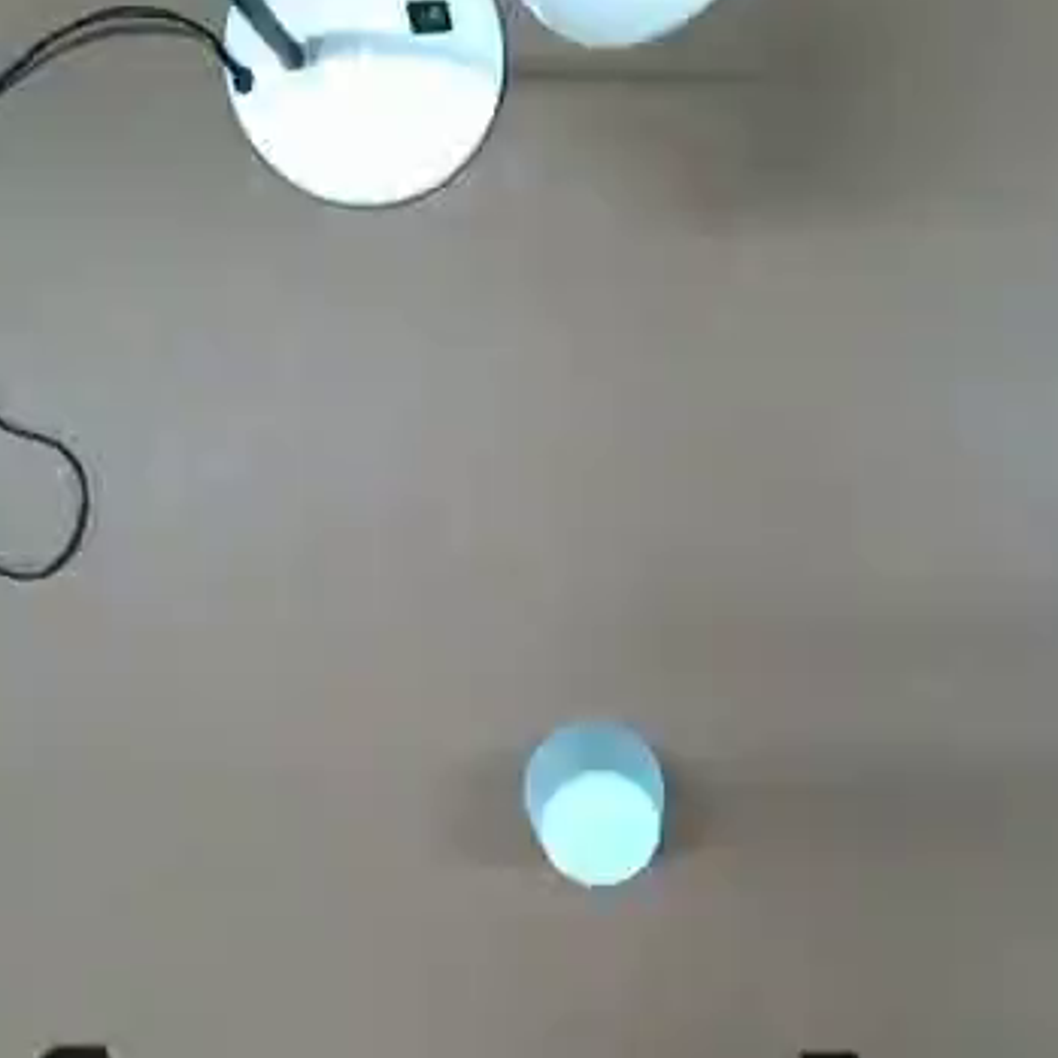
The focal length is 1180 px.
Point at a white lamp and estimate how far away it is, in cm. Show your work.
Position in the image: (374, 43)
Edge pixels: (253, 75), (504, 75)
Size in the image = 504 - 253 = 251 px
Actual size ≈ 12.4 cm
Distance from the camera = focal length · actual size / size in the image = 1180 · 12.4 / 251 = 58.3 cm
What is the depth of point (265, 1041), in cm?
67.1
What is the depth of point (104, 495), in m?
0.625
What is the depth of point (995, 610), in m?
0.627
